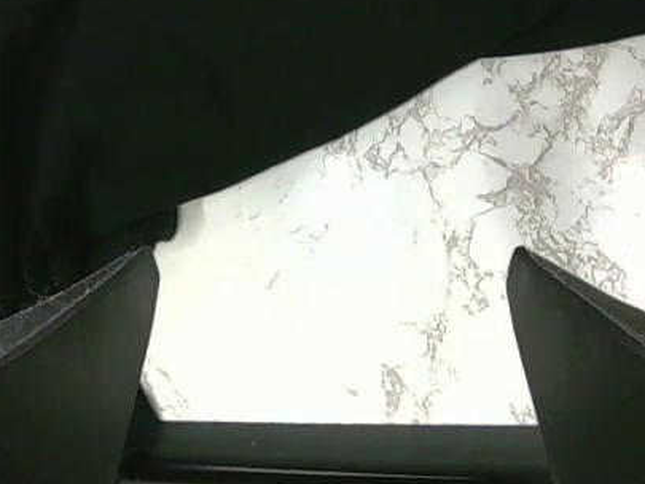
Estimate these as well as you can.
(1) Do you need to move left to be aligned with the black cloth at pixel (x=155, y=27)?
Solution: Yep
(2) what's the forward distance to the black cloth at pixel (x=155, y=27) from the fingertips along the approach axis
Solution: 0.179 m
